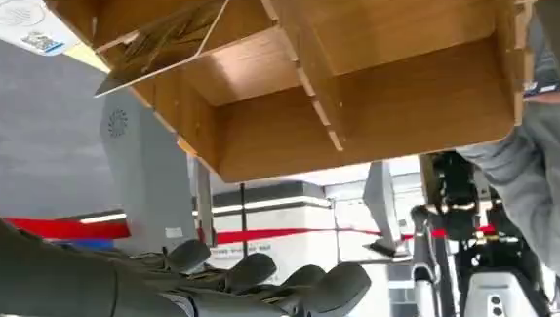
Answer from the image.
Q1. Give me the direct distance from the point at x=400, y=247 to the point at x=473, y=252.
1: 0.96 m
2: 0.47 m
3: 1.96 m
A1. 3: 1.96 m

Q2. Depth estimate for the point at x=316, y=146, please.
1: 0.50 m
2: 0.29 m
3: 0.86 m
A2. 2: 0.29 m

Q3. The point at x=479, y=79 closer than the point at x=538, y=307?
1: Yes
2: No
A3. 1: Yes

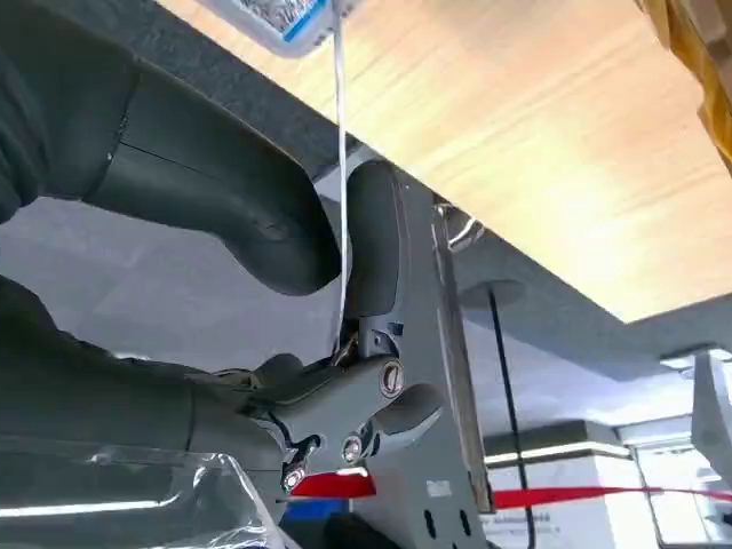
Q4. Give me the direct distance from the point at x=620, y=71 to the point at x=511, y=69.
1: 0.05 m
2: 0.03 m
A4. 1: 0.05 m

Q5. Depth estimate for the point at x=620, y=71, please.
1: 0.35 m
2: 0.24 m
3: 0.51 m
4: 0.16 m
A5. 2: 0.24 m

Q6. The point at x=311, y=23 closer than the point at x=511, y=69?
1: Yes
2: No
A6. 1: Yes

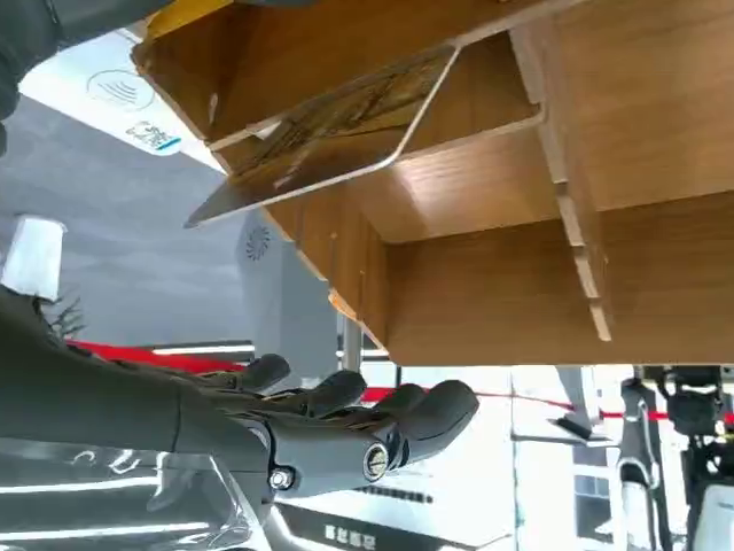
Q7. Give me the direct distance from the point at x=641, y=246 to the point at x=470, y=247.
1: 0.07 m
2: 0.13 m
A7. 1: 0.07 m

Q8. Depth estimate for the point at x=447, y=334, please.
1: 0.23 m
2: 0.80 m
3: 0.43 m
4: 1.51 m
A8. 1: 0.23 m

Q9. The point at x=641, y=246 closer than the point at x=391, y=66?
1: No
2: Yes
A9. 1: No

